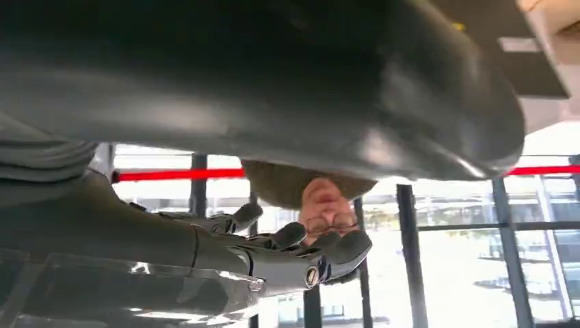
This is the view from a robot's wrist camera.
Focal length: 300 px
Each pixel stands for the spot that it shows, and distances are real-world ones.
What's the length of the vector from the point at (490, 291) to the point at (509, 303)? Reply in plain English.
A straight line from the point at (490, 291) to the point at (509, 303) would be 18 centimetres long.

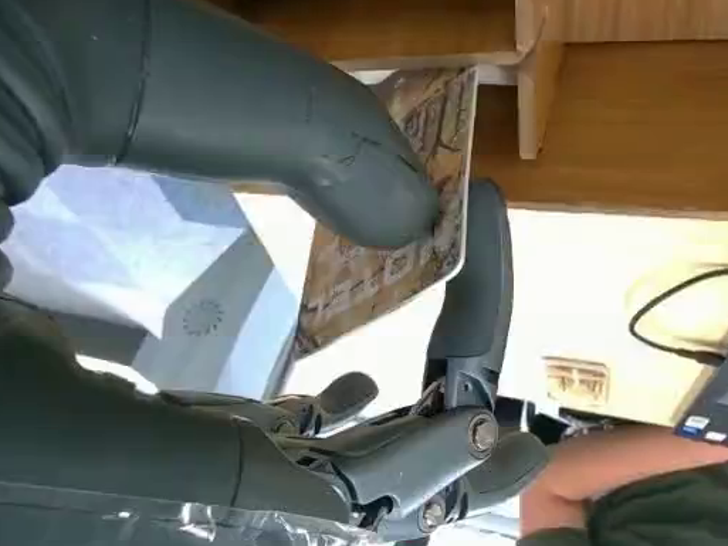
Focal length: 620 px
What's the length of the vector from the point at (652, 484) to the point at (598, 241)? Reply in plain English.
A straight line from the point at (652, 484) to the point at (598, 241) would be 65 centimetres long.

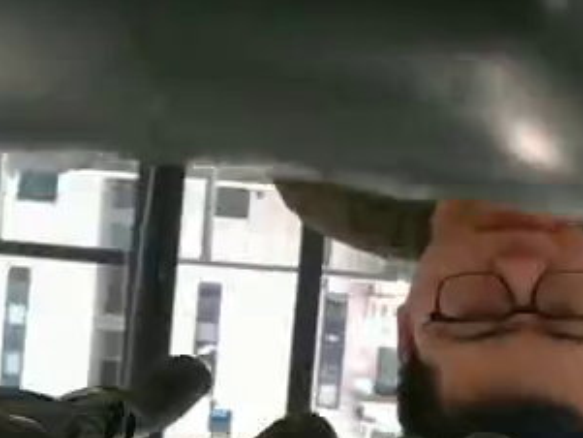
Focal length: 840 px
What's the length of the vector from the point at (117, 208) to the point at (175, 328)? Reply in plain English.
A straight line from the point at (117, 208) to the point at (175, 328) would be 53 centimetres long.

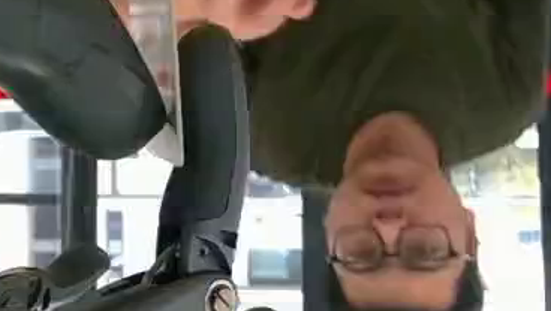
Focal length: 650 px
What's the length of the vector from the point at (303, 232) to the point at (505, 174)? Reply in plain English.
A straight line from the point at (303, 232) to the point at (505, 174) would be 99 centimetres long.

